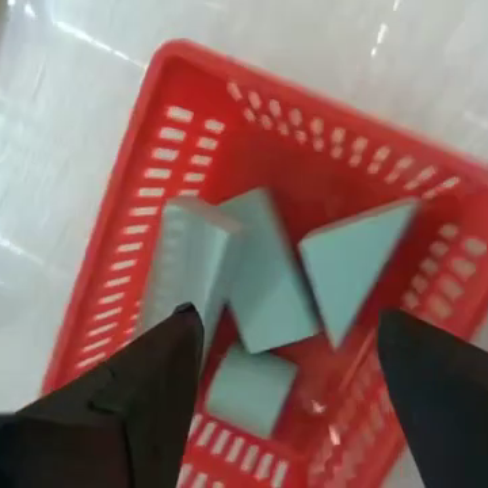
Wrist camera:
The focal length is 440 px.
<question>how far do the fingers have to go forward to get to the teal block at pixel [346, 250]
Measure in cm. Digits only.</question>
<answer>4.6</answer>
<question>How big is the sideways gap from the hand to the teal block at pixel [346, 250], and which way? Measure in cm. Digits only. Count right as positive.</question>
<answer>2.2</answer>
